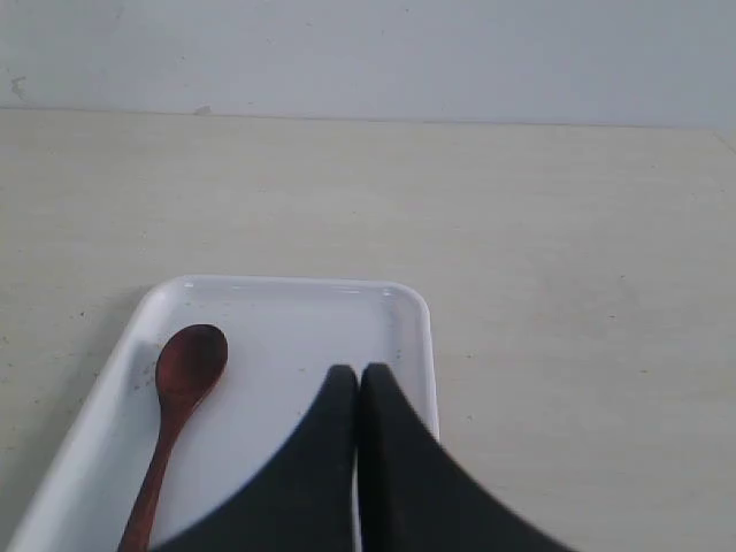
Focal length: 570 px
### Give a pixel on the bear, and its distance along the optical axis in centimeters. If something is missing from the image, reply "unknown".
unknown

### Give me the depth of point (572, 116). In centimeters, please.
About 65.6 centimeters.

### Less than 65 centimeters between the lens and point (657, 217)? (yes/no)
Yes.

### Can you see the tray? (yes/no)
Yes.

### Distance, point (70, 389) to the spoon at (177, 397)? In centimeters, please. If something is missing from the image, reply "unknown".
About 7.2 centimeters.

